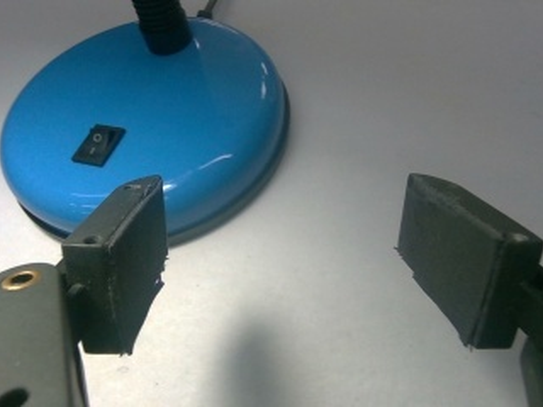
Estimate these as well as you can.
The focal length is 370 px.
[INFO] proximity winner the spot at pixel (260, 263) vs the spot at pixel (445, 116): spot at pixel (260, 263)
[INFO] camera-to-black rocker switch @ (100, 143) distance (centimeters): 15.2
[INFO] the spot at pixel (124, 165)/the spot at pixel (498, 121) farther from lens: spot at pixel (498, 121)
